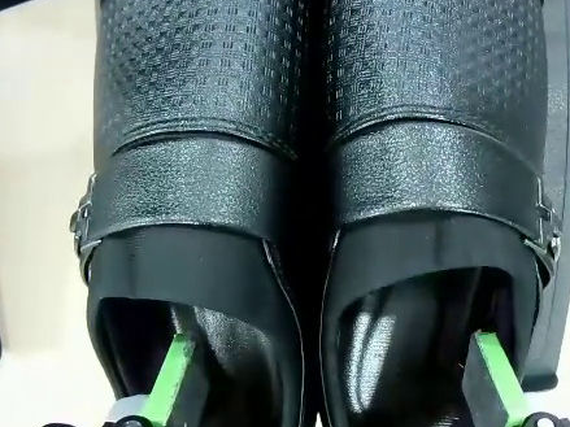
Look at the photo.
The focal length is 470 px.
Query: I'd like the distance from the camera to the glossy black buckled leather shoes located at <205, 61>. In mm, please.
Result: around 113 millimeters
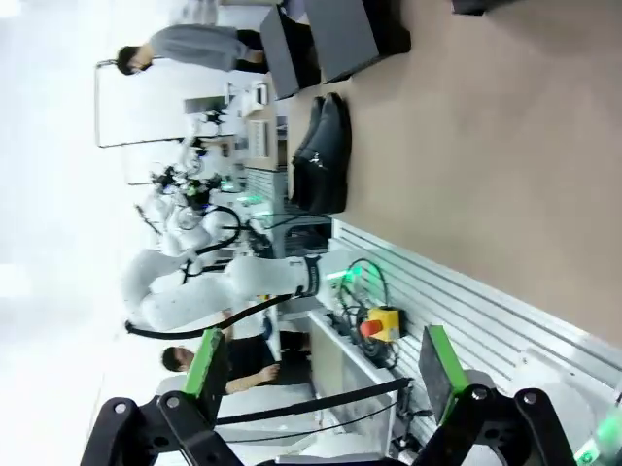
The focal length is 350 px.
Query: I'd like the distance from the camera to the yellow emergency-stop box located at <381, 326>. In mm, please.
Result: around 828 millimeters
